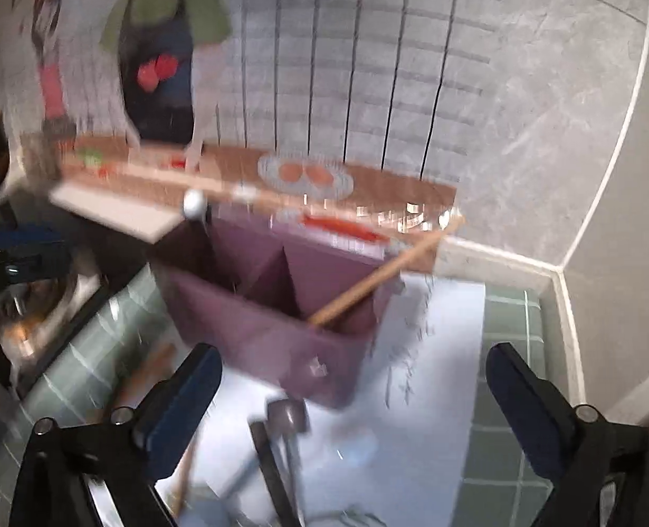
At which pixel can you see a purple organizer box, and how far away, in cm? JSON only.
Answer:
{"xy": [272, 322], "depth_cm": 19.7}

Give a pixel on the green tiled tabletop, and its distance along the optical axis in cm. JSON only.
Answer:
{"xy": [488, 458], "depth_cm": 20.4}

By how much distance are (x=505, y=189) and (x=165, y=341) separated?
1.223ft

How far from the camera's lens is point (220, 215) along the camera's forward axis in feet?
0.914

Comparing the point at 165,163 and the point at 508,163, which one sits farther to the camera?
the point at 165,163

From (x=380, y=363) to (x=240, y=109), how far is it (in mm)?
307

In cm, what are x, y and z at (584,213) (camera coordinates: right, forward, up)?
(26.7, 25.4, 5.0)

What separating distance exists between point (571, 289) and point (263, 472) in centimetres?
33.8

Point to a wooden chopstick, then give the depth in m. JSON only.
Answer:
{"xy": [383, 271], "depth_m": 0.230}

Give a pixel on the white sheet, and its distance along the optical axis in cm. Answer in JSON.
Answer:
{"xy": [409, 448], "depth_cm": 22.4}

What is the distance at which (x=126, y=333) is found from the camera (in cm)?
29.2

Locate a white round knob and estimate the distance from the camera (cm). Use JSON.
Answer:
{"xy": [193, 203], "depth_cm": 26.4}

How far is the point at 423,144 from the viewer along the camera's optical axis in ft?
0.938

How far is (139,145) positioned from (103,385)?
0.357 m

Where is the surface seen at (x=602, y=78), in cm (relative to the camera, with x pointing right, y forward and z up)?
(23.8, 16.9, 16.2)

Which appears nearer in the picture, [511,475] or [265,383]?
[511,475]

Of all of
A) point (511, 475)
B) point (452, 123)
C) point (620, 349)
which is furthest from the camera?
point (452, 123)

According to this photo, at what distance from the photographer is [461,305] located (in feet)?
1.064

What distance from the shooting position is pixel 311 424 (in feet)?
0.798

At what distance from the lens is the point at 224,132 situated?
0.359 metres

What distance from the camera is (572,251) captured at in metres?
0.282

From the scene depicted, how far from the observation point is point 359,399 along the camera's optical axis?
0.261 meters
